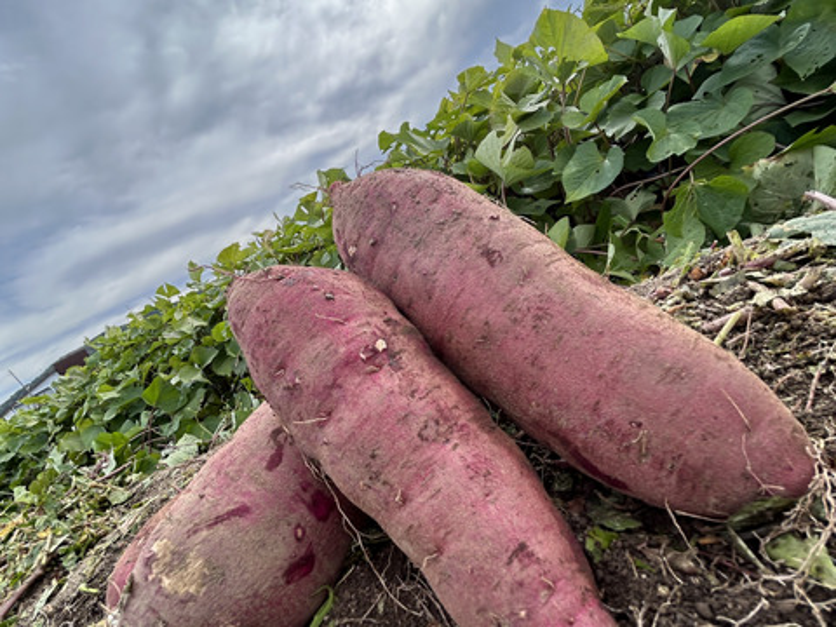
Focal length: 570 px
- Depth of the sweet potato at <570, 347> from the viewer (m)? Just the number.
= 0.213
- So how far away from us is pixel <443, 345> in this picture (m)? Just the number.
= 0.247
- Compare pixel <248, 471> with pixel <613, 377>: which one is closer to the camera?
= pixel <613, 377>
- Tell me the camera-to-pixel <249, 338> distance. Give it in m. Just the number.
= 0.248
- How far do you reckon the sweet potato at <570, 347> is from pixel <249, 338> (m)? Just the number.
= 0.134
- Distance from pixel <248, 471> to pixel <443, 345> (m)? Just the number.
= 0.104
